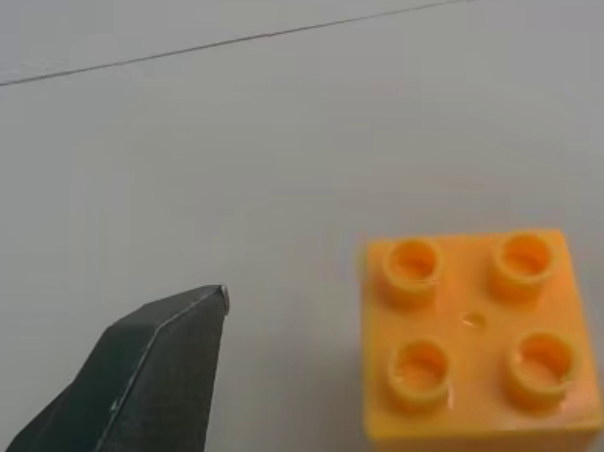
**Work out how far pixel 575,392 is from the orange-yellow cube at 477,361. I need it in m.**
0.013 m

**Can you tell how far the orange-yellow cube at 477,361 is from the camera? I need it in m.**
0.081 m

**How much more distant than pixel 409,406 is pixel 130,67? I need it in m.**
0.106 m

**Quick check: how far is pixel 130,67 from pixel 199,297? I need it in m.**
0.114 m

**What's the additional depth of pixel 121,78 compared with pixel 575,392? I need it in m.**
0.105 m

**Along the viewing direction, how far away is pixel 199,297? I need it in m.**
0.090 m

